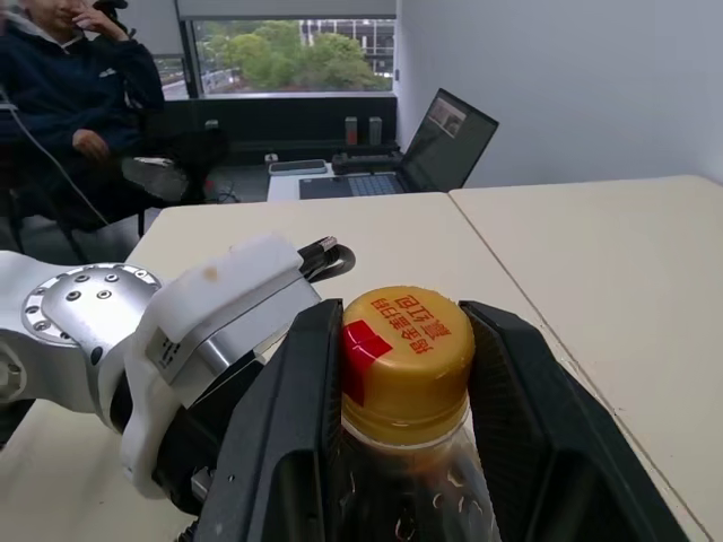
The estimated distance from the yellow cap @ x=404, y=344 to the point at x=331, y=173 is 89.1 cm.
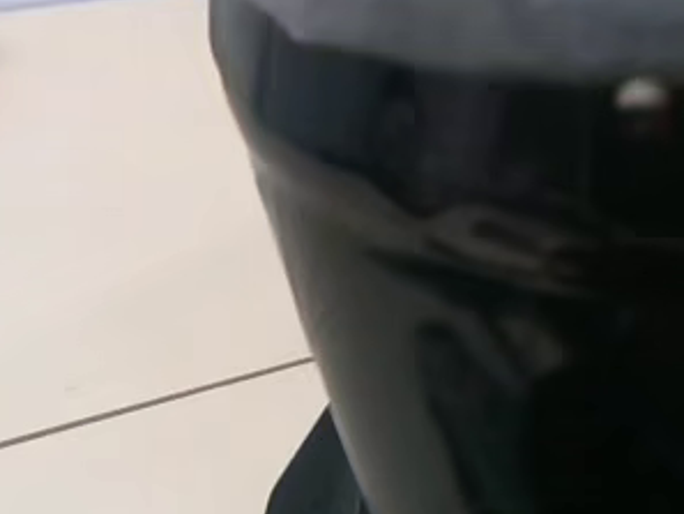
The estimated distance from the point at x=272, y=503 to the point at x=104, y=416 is 17.7 cm.
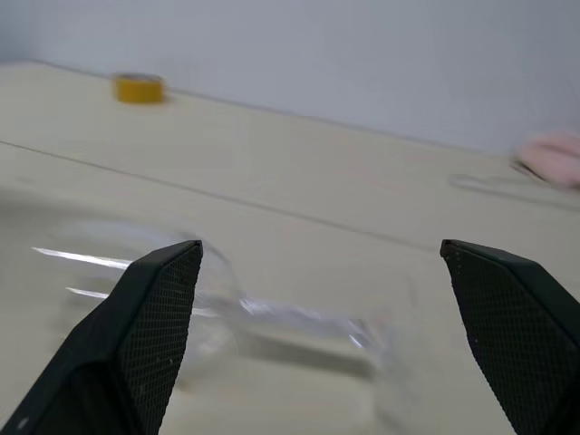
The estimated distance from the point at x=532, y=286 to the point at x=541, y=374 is 1.6 cm.
